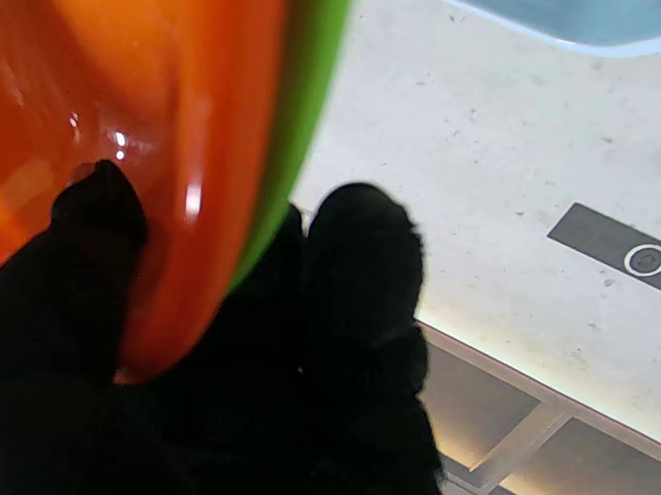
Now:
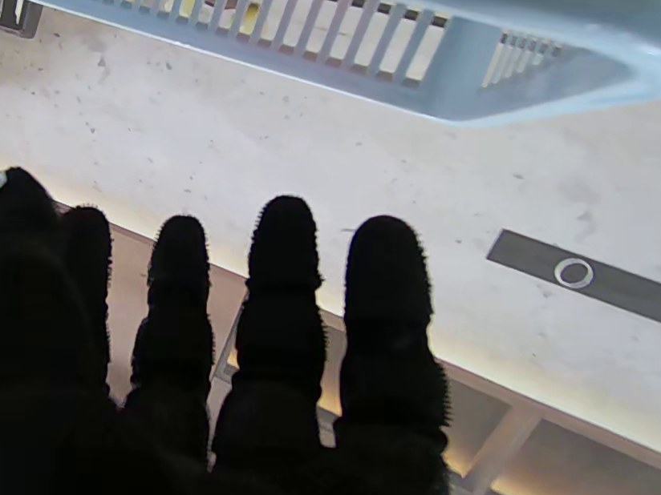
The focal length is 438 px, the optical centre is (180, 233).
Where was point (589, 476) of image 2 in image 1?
[609, 477]
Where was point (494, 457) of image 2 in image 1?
[510, 453]
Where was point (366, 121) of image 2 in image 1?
[431, 55]
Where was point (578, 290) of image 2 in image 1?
[646, 280]
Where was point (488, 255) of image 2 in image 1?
[551, 233]
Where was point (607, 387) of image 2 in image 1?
[653, 388]
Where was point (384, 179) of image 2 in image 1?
[442, 131]
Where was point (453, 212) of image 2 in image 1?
[519, 178]
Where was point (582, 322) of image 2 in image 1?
[643, 316]
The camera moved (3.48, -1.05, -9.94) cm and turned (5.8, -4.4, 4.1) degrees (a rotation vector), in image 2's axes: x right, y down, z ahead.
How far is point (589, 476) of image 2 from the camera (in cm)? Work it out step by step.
In image 1: (609, 477)
Lens distortion: too large to triangulate
Depth ~ 47.7 cm
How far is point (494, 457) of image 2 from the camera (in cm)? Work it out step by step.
In image 1: (510, 453)
Lens distortion: small
Corrected for the turn = (510, 453) rotated by (-5.8, 4.4, -4.1) degrees = (607, 500)
Parallax in x = 607 - 494 = 113 px
Pixels from centre = 607 - 180 = 427 px
Depth = (focal length * move right - pixels from centre * move ahead) / parallax = (438 * 3.48 - 427 * (-9.94)) / 113 = (1524.24 - (-4244.38)) / 113 = 5768.62 / 113 = 51.0 cm
